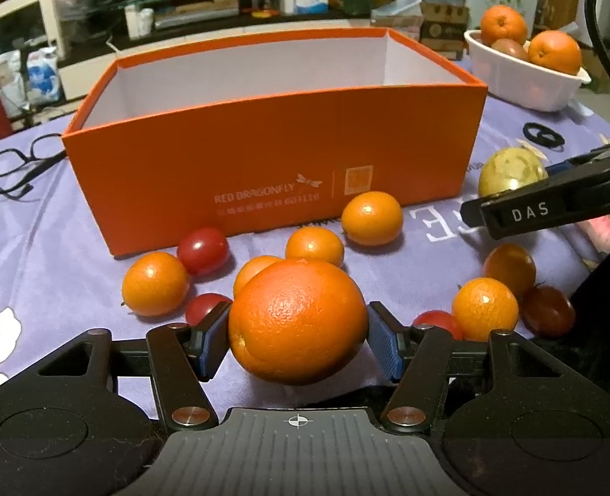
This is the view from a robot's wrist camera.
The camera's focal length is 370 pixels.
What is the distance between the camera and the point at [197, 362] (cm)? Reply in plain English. The image puts the point at [197, 362] at a depth of 10.0 cm.
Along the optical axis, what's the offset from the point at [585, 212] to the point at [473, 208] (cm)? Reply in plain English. The offset in depth of the point at [473, 208] relative to the point at [585, 212] is 9.5 cm.
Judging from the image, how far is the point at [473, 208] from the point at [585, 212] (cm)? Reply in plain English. From the point at [473, 208] to the point at [585, 212] it is 9.6 cm.
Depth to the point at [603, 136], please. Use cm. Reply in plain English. Judging by eye, the point at [603, 136] is 40.1 cm from the camera.
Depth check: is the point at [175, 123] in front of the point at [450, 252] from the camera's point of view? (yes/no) Yes.
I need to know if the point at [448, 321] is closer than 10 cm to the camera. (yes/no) No.
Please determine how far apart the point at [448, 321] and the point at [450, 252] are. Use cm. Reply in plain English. From the point at [448, 321] to the point at [450, 252] it is 7.9 cm.
